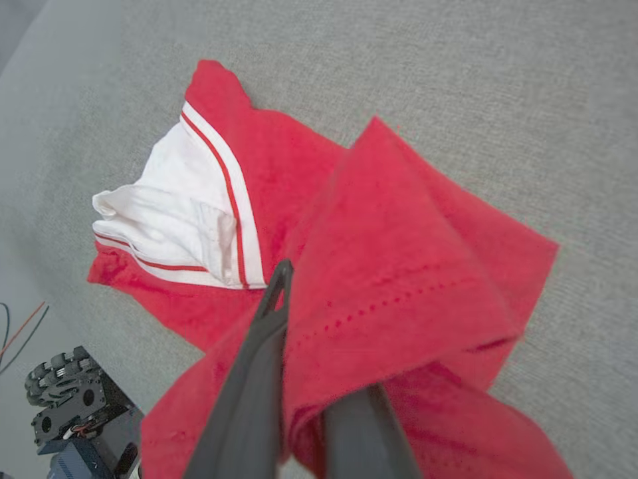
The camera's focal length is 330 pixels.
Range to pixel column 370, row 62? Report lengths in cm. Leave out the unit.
21.8

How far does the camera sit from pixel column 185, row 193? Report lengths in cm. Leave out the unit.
20.8

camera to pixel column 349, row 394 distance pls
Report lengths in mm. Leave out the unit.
64

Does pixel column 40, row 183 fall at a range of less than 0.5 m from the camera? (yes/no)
Yes.

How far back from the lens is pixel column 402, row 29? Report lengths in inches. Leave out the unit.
8.6

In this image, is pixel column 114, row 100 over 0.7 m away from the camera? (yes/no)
No.

